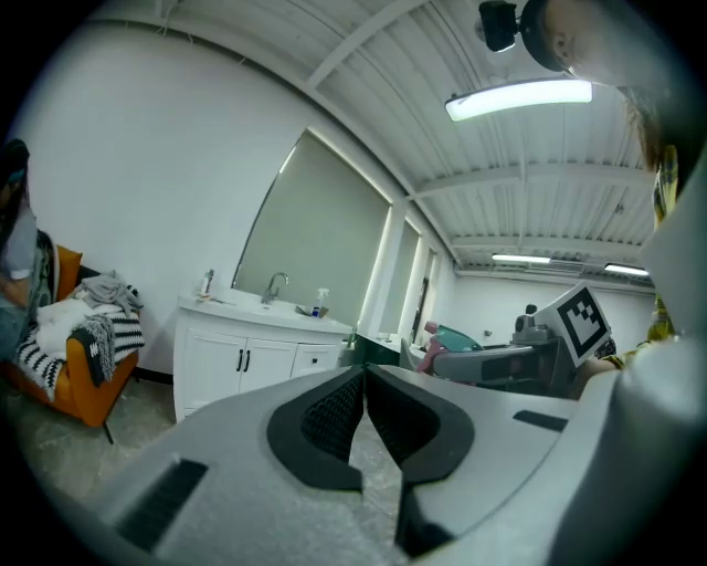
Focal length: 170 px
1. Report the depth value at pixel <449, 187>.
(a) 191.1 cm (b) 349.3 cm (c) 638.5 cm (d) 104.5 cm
(a) 191.1 cm
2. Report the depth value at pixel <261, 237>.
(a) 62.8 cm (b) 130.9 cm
(b) 130.9 cm
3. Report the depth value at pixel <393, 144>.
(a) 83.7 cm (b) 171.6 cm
(b) 171.6 cm
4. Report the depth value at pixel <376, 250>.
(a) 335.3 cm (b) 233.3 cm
(b) 233.3 cm
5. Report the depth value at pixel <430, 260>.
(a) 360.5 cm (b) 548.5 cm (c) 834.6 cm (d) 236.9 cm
(a) 360.5 cm
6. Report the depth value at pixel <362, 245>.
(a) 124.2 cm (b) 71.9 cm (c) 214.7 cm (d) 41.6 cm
(c) 214.7 cm
